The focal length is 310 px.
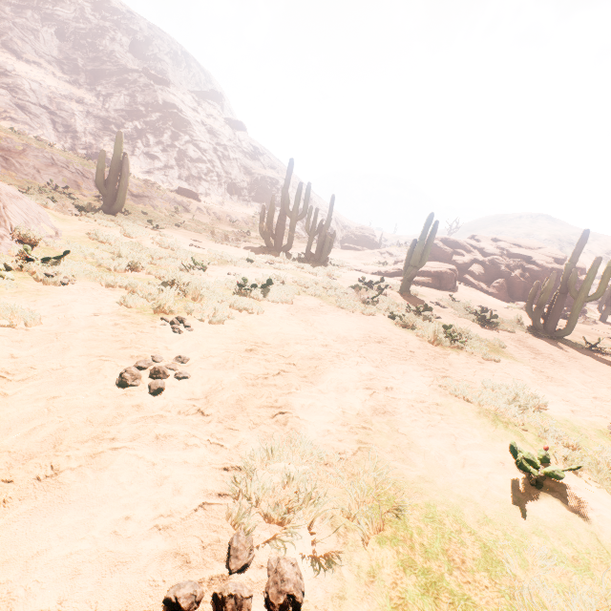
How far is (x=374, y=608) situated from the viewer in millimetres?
1557

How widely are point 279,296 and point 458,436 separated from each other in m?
5.04

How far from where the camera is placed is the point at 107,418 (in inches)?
95.8

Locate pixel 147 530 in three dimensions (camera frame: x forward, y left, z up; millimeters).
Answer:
(1679, 868, -1235)

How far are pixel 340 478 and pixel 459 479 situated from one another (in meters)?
1.11

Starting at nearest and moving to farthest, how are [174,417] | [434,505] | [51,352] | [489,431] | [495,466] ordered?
1. [434,505]
2. [174,417]
3. [495,466]
4. [51,352]
5. [489,431]

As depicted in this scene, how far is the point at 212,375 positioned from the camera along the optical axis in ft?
11.2

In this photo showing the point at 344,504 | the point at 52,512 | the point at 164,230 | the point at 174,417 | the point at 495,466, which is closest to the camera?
the point at 52,512

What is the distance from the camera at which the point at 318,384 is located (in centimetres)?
379

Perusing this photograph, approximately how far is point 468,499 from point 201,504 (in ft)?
6.64

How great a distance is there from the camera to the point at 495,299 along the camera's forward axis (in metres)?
20.0

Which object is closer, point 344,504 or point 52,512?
point 52,512

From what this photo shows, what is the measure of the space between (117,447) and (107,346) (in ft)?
5.72

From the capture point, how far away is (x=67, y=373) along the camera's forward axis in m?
2.89

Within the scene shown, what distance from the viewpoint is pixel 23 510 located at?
1644mm

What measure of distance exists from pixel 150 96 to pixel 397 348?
61.0 metres

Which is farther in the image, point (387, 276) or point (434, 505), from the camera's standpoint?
point (387, 276)

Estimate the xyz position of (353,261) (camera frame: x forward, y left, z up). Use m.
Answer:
(25.20, -3.98, 3.66)

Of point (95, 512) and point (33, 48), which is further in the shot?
point (33, 48)

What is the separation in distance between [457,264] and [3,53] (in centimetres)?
6415

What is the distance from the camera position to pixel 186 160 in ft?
144

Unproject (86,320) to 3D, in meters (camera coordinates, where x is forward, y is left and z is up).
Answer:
(4.11, 2.95, -0.20)

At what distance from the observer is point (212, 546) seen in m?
1.66
